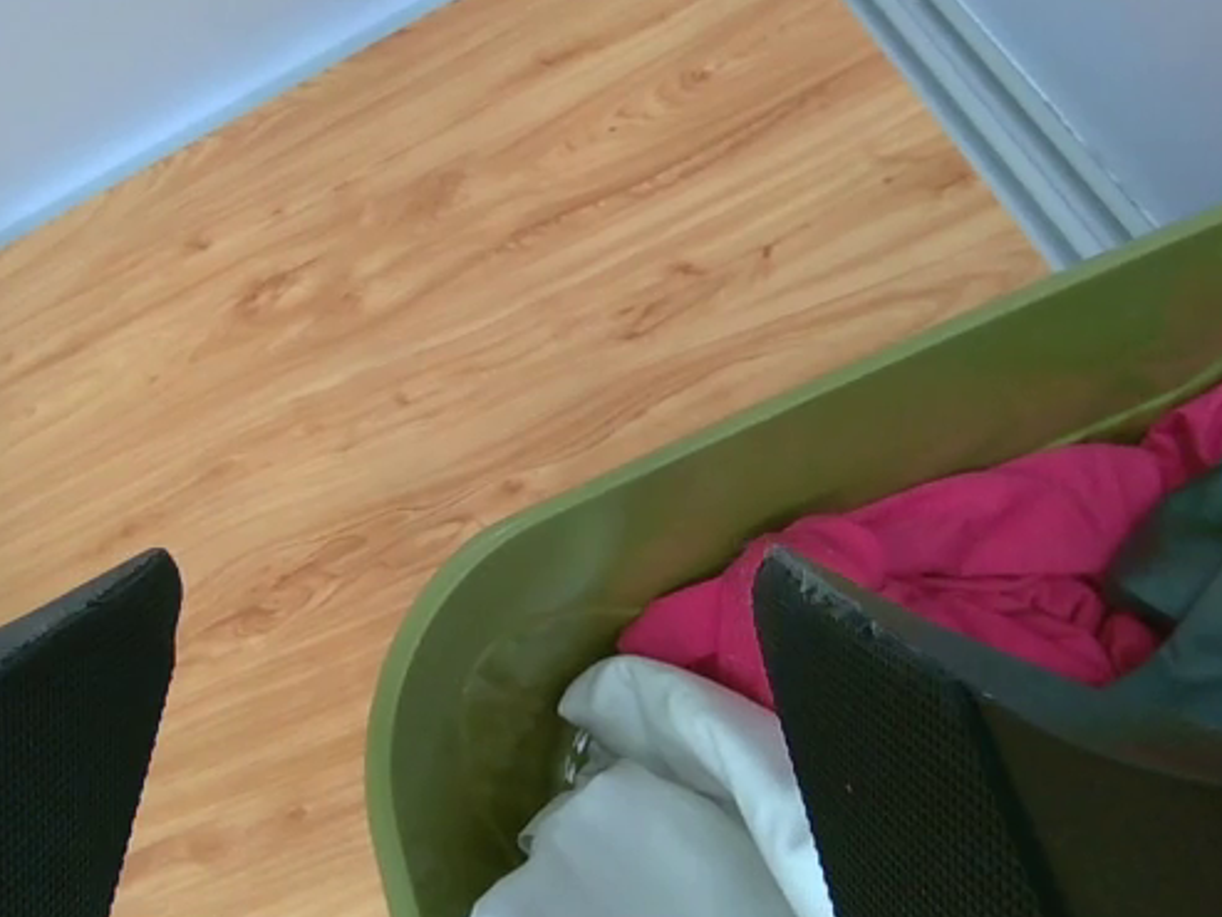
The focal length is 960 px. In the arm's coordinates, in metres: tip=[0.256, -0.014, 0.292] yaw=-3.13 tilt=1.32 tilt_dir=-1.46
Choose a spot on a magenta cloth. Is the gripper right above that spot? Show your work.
Magenta cloth: pixel (1000, 551)
Going straight down, the gripper lands at: (672, 753)
Error right in the image ≈ 0.115 m
Error up in the image ≈ 0.064 m
Image right, in the arm's axes = (cos(yaw), sin(yaw)) = (cos(-3.13), sin(-3.13)) = (-1.000, -0.012)
Image up, in the arm's axes = (-sin(yaw), cos(yaw)) = (0.012, -1.000)
Move = error right · image right + error up · image up = 0.115 · (-1.000, -0.012) + 0.064 · (0.012, -1.000) = (-0.114, -0.065) m
Target = tip + move = (0.256, -0.014) + (-0.114, -0.065) = (0.142, -0.079) m
Distance to move = √((-0.114)² + (-0.065)²) = 0.131 m
Lined up (within 0.02 m)? 0.131 ≥ 0.02, so no
